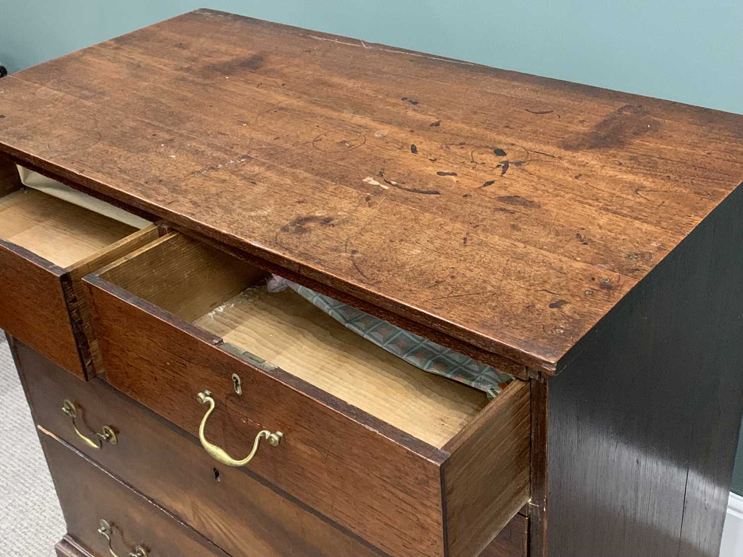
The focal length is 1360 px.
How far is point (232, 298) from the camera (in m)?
1.607
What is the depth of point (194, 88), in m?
1.732
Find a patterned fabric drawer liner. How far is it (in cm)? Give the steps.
Pixel: (403, 341)
Edge pixels: (270, 279), (502, 388)
Apparent size = √((502 − 270)² + (388 − 279)²) = 256 px
Actual size ≈ 28.0 cm
Distance from the camera = focal length × actual size ÷ apparent size = 1360 × 28.0 ÷ 256 = 148.8 cm
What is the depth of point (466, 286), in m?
1.292
